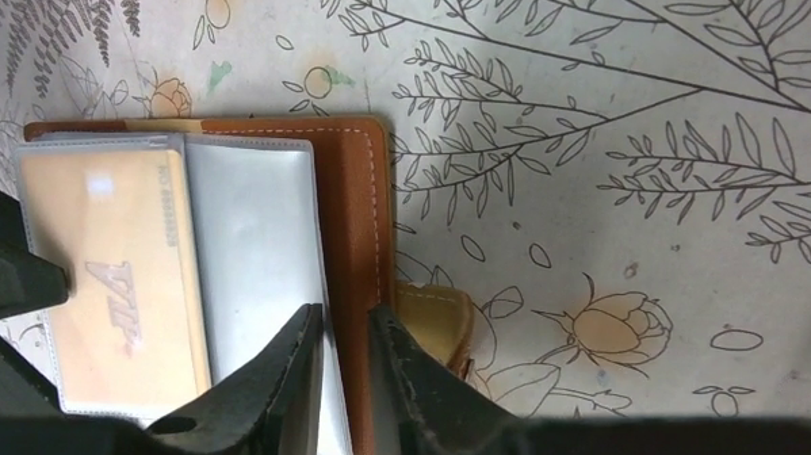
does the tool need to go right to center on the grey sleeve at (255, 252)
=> No.
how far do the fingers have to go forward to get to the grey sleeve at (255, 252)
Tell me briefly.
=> 2.2cm ahead.
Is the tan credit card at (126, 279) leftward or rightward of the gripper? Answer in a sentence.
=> The answer is left.
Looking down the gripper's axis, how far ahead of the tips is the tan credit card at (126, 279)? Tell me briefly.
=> 2.7cm from the fingertips.
